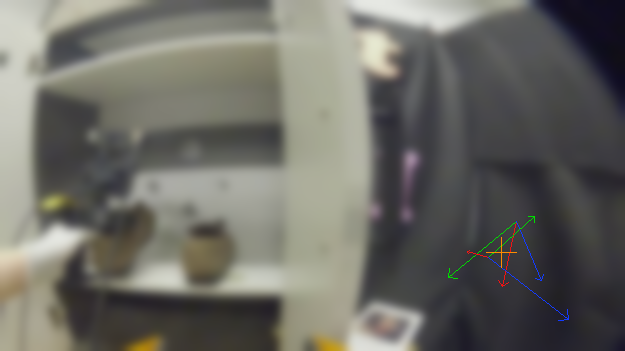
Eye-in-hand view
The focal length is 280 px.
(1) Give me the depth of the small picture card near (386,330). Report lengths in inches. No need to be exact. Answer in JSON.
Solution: {"value_in": 24}
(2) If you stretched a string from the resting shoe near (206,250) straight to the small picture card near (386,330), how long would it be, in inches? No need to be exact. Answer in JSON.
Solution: {"value_in": 22}
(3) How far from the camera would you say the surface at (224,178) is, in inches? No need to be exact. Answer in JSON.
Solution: {"value_in": 26}
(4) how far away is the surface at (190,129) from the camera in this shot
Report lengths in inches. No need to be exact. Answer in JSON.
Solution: {"value_in": 25}
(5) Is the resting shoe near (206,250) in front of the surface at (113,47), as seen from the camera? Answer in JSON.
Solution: {"value": true}
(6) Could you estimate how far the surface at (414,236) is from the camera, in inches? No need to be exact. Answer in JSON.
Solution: {"value_in": 40}
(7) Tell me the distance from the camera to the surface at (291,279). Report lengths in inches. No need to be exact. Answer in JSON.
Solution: {"value_in": 13}
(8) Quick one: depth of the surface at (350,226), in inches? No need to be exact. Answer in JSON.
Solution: {"value_in": 6}
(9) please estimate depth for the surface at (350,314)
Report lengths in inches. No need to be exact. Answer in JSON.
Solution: {"value_in": 6}
